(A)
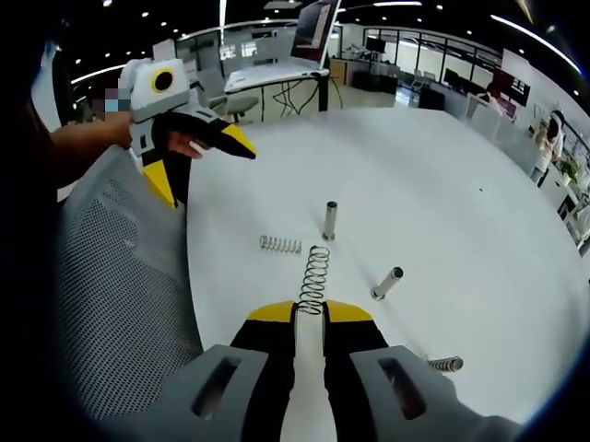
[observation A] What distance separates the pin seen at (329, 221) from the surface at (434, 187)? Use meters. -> 0.259 metres
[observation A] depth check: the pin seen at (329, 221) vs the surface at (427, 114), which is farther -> the surface at (427, 114)
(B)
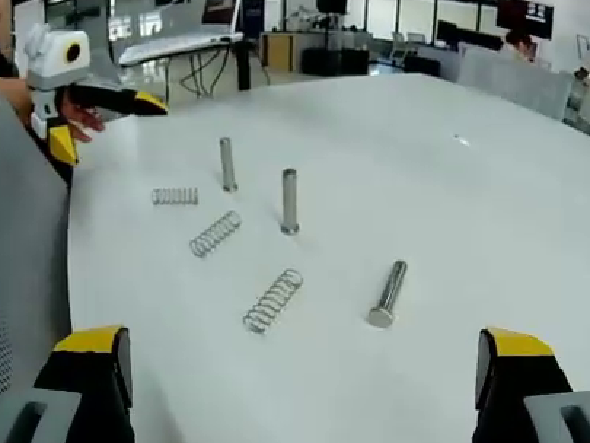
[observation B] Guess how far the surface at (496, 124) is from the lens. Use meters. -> 0.583 metres
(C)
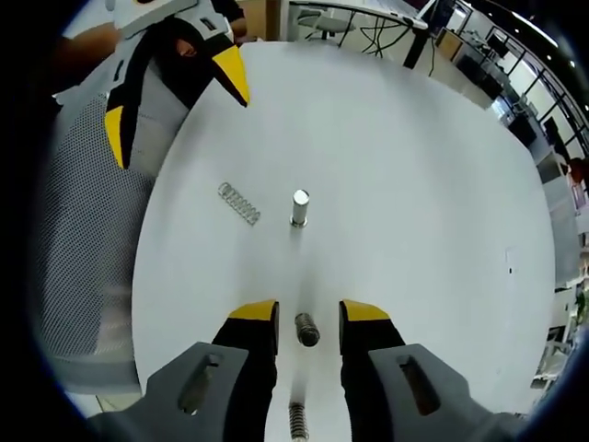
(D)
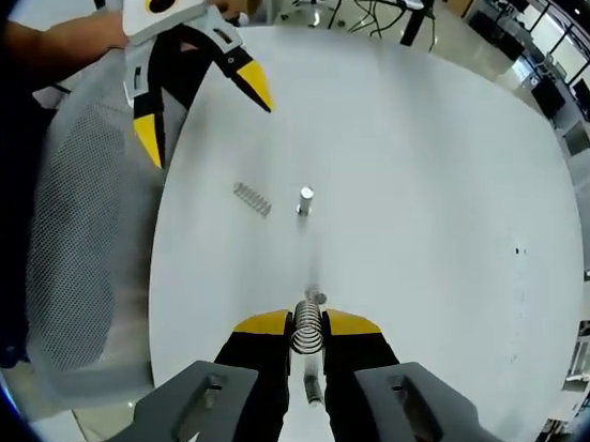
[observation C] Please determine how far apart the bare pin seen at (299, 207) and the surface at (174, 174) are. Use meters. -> 0.176 metres
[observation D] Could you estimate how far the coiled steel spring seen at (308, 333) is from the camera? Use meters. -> 0.100 metres
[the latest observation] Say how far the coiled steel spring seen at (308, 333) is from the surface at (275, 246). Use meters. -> 0.162 metres
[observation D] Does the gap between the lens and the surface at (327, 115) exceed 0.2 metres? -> yes
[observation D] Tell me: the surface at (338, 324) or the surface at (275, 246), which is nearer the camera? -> the surface at (338, 324)
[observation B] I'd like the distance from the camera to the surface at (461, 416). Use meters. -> 0.134 metres
